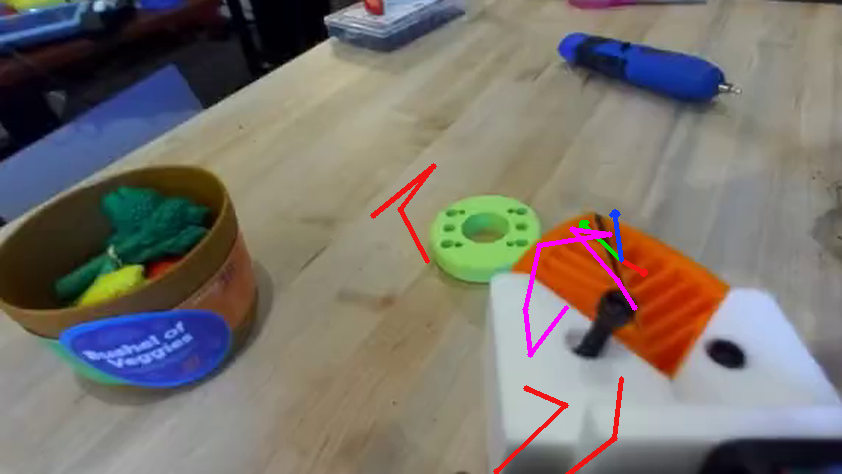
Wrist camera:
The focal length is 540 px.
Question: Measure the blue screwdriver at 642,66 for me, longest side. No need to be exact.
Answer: 8 inches

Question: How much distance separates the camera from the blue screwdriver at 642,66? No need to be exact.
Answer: 24 inches

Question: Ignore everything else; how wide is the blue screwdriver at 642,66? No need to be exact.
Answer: 2 inches

